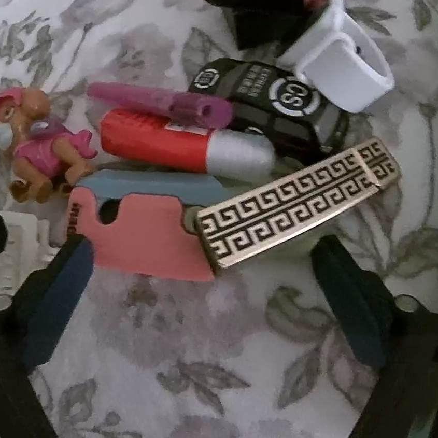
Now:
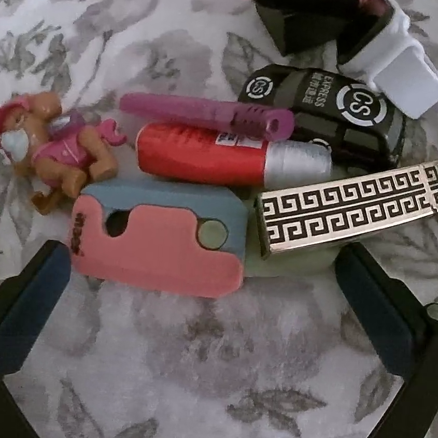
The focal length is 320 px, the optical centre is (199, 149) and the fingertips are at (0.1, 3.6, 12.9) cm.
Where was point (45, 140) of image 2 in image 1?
[27, 137]
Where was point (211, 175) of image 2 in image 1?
[161, 157]
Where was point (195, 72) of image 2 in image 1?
[157, 63]
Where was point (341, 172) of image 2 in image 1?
[280, 162]
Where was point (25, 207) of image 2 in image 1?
[3, 180]
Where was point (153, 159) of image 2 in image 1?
[113, 140]
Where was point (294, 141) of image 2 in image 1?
[234, 130]
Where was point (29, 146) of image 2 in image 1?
[13, 138]
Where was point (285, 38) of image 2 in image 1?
[237, 33]
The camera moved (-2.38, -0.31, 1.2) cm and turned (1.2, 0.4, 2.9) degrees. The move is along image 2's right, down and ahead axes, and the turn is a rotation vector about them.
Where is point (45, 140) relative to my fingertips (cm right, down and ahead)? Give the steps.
In image 1: (27, 137)
Lens distortion: too large to triangulate
Depth: about 13.7 cm
Right of the camera: about -7.2 cm
Down from the camera: about -0.4 cm
Offset = (right, down, depth) - fingertips = (-7.2, -0.4, 13.7) - (0.1, 3.6, 12.9) = (-7.3, -4.0, 0.8) cm
Between the fingers? no
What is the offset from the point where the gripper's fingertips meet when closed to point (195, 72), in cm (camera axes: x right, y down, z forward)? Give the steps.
In image 1: (157, 63)
Lens distortion: small
Without the rotation = (157, 63) rotated by (-1.2, -0.4, -2.9) degrees = (151, 72)
Parallax in x = 151 - 195 = -44 px
Pixels from centre = 151 - 199 = -48 px
Depth = (focal length * move right - pixels from centre * move ahead) / parallax = (320 * (-2.38) - (-48) * 1.2) / (-44) = (-761.6 - (-57.6)) / (-44) = -704 / (-44) = 16.0 cm
Right of the camera = (x - centre x) * depth / focal length = (195 - 199) * 16.0 / 320 = -0.2 cm
Down from the camera = (y - centre y) * depth / focal length = (72 - 149) * 16.0 / 320 = -3.9 cm
Offset = (right, down, depth) - fingertips = (-0.2, -3.9, 16.0) - (0.1, 3.6, 12.9) = (-0.3, -7.5, 3.1) cm
Between the fingers? no
